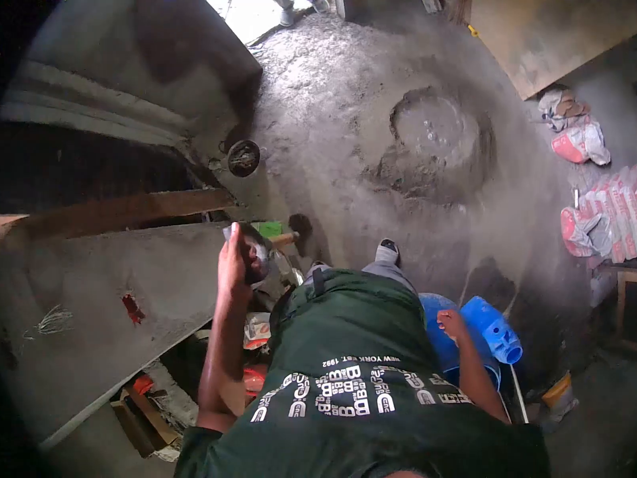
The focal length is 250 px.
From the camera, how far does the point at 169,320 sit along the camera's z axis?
0.681 m

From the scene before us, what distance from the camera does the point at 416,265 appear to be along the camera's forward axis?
1.341 meters

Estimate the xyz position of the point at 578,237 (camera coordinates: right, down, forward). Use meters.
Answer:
(1.615, -0.014, 0.869)

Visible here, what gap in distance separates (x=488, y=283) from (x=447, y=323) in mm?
972

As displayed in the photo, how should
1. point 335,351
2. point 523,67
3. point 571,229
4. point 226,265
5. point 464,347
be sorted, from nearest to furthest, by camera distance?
point 335,351, point 226,265, point 464,347, point 523,67, point 571,229

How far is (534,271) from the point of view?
1.107 metres

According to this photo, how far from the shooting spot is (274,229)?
1.514 metres

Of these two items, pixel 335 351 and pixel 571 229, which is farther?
pixel 571 229

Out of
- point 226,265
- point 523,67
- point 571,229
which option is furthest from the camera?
point 571,229

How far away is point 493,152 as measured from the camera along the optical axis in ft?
3.588

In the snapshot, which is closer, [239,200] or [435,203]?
[435,203]

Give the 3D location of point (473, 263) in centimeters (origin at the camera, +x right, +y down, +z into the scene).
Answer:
(92.7, 15.3, 125.7)

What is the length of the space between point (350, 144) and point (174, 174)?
111.0 cm

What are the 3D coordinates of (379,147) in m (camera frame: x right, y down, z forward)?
(0.321, -0.499, 1.233)

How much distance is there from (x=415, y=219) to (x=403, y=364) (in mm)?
1125

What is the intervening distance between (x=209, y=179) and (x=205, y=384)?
1.395 meters

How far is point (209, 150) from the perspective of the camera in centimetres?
143.6

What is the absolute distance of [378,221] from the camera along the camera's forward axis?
1350mm

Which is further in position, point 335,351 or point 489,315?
point 489,315

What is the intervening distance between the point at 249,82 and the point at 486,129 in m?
1.498

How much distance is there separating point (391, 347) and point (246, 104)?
1.580m

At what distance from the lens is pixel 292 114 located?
4.462ft

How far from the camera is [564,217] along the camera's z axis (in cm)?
98.8
